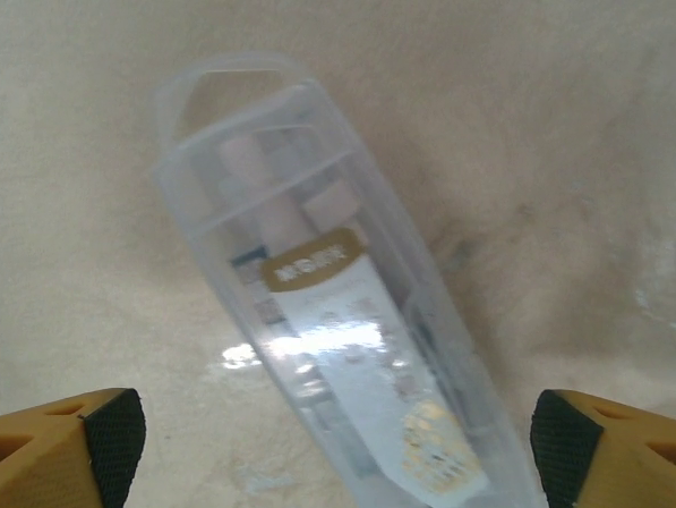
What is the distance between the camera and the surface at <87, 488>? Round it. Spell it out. three inches
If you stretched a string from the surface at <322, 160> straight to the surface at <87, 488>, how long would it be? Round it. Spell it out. three inches
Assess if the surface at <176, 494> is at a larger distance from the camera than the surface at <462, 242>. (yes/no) yes
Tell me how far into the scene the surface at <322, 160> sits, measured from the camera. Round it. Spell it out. four inches
